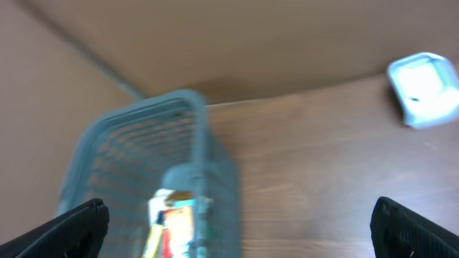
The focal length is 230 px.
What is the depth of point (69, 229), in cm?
7.4
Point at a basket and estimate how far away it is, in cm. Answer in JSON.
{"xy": [148, 149], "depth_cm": 57.3}
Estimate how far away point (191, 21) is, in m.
0.51
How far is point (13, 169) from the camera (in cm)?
46.7
